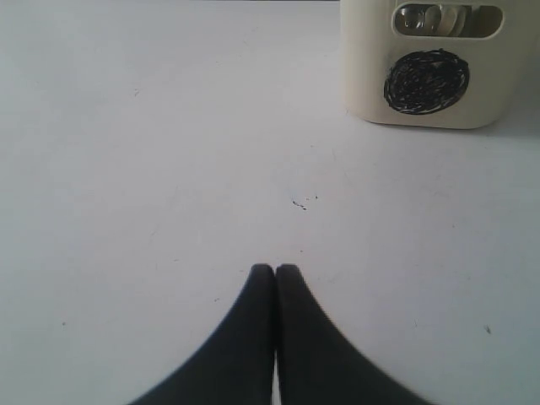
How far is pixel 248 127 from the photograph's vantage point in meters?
0.414

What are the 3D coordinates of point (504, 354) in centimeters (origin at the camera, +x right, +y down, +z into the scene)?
(13.6, 9.9, 24.2)

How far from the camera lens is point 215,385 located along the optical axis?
0.064 metres

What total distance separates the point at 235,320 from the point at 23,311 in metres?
0.247

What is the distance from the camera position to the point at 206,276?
287 millimetres

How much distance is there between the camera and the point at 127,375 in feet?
0.788

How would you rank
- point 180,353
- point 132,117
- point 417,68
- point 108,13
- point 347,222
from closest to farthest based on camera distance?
point 180,353 < point 347,222 < point 417,68 < point 132,117 < point 108,13

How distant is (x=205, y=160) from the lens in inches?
14.90

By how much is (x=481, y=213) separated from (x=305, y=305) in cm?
27.6

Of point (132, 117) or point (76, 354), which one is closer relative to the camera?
point (76, 354)

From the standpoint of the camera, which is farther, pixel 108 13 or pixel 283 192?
pixel 108 13

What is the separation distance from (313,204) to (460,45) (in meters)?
0.170

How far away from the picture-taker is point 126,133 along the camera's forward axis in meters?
0.412

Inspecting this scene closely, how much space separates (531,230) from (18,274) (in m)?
0.369

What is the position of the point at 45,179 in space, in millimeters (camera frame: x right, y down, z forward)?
(-195, -4, 367)

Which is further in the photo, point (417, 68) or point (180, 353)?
point (417, 68)

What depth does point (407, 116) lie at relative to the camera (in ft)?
1.276

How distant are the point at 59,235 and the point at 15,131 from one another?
0.168 metres

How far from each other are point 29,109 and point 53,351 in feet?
0.974

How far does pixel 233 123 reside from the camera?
1.378 feet

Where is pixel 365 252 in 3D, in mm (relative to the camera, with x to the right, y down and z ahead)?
(69, 49, 297)

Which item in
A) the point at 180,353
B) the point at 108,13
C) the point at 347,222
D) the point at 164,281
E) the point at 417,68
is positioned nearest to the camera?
the point at 180,353

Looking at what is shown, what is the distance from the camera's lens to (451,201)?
33.1 cm
